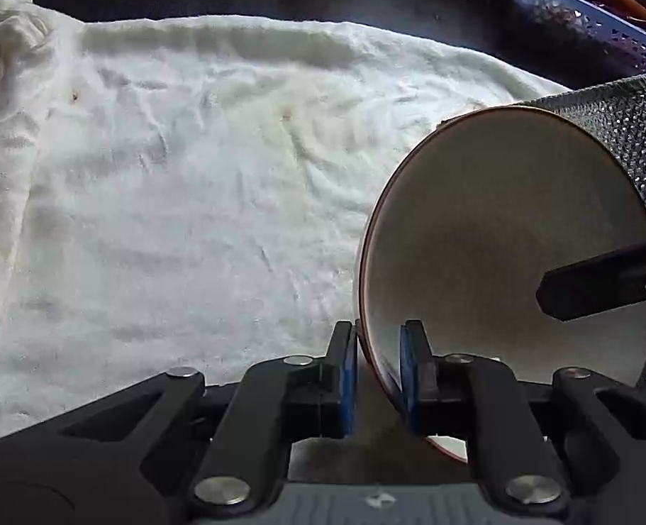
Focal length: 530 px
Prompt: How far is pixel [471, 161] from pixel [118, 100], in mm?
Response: Around 179 mm.

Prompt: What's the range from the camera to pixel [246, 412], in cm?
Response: I'd say 8.4 cm.

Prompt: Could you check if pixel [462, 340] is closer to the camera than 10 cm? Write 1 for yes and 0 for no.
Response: 0

